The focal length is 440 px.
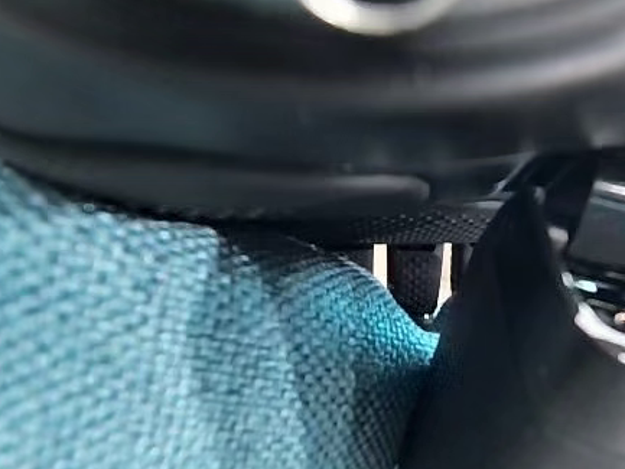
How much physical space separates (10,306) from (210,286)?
0.085 ft

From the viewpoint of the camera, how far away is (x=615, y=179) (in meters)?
0.057

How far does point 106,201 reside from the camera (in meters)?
0.074

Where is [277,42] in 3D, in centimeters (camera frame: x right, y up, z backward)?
(-0.3, 2.0, -5.1)

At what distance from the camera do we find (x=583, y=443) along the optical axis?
5.5 centimetres

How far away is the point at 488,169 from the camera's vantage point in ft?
0.191

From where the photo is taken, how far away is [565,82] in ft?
0.157

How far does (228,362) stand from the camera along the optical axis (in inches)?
3.08

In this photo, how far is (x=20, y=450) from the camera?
67 millimetres

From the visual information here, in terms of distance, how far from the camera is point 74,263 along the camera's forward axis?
71mm

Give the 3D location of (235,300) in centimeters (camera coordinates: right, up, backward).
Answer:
(-1.3, -1.2, -7.9)

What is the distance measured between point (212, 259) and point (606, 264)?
0.063m

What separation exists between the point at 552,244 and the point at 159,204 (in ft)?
0.188

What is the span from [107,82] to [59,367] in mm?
41

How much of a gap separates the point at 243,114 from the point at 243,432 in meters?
0.054

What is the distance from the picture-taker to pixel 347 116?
54 mm

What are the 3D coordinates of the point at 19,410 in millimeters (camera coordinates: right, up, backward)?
(-41, -25, -67)

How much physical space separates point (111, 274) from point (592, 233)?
72 mm
